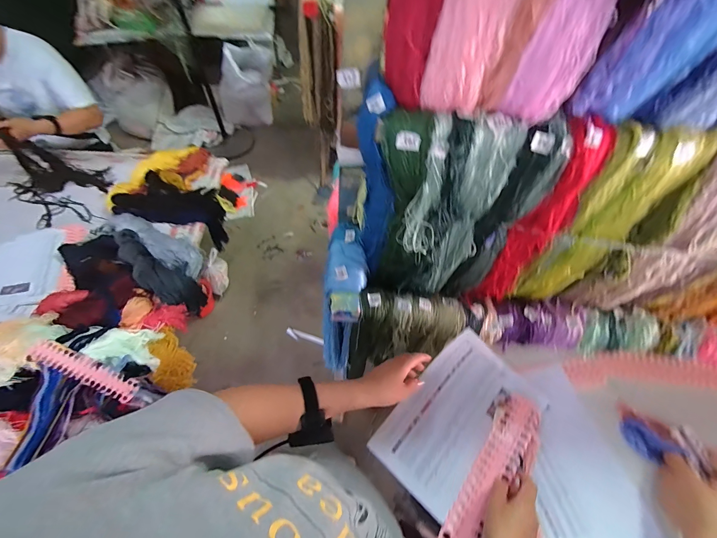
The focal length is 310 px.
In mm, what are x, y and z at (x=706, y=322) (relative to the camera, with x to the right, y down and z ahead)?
(723, 111, 639)

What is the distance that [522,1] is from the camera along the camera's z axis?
29.4 cm

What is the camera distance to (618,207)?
1.447 feet

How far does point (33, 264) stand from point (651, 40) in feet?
4.913

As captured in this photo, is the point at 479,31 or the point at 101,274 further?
the point at 101,274

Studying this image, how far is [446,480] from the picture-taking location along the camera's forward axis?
0.524 metres

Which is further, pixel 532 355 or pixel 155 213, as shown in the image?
pixel 155 213

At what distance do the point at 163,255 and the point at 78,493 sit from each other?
43.41 inches

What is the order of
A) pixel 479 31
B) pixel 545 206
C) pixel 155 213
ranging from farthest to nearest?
pixel 155 213 → pixel 545 206 → pixel 479 31

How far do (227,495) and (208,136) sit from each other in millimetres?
2370

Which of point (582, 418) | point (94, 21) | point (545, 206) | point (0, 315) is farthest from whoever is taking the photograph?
point (94, 21)

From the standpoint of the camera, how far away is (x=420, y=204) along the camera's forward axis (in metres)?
0.448

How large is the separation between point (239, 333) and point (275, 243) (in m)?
0.581

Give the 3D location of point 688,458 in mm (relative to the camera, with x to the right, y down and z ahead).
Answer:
(587, 337, 546)

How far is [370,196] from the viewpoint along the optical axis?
1.807 ft

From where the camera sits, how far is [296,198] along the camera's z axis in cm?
197.6

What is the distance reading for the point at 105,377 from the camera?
0.814m

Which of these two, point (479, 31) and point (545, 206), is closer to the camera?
point (479, 31)

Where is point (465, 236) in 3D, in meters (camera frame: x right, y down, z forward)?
(0.179, -0.054, 0.512)

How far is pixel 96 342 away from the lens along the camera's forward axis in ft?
2.744

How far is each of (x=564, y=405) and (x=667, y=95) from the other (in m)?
0.530

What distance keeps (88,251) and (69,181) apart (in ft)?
1.320

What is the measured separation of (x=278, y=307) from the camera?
1601mm
